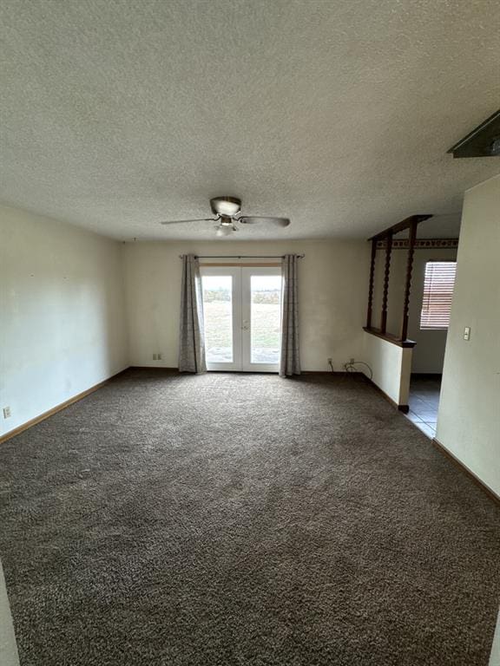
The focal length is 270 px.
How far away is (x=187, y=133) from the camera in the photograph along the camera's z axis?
1.50 metres

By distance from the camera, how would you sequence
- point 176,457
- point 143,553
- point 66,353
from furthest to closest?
point 66,353
point 176,457
point 143,553

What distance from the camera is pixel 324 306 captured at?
15.4 ft

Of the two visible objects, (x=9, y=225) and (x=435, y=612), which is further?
(x=9, y=225)

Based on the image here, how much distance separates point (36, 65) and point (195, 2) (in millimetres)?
714

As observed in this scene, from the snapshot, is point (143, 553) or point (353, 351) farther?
point (353, 351)

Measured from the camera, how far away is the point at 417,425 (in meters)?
3.03

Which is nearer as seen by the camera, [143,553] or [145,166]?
[143,553]

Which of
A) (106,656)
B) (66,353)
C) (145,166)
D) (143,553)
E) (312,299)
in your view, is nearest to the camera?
(106,656)

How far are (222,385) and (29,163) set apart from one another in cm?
335

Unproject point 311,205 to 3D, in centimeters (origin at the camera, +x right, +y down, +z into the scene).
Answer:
(63, -131, 276)

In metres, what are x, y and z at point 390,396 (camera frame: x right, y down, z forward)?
(1.92, 0.87, 3.66)

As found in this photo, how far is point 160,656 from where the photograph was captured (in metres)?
1.11

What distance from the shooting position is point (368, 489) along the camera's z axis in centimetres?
205

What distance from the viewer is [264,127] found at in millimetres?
1442

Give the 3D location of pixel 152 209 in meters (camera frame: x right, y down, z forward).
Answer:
(-1.03, -1.31, 2.83)

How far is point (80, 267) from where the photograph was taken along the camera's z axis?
3766 mm

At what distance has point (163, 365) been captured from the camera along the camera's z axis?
509 cm

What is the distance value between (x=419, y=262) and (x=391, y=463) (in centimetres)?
359

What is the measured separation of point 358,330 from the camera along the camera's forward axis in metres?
4.74

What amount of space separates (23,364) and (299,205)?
3424 millimetres

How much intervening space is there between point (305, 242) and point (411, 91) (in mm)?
3408

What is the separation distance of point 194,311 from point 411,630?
4.21m
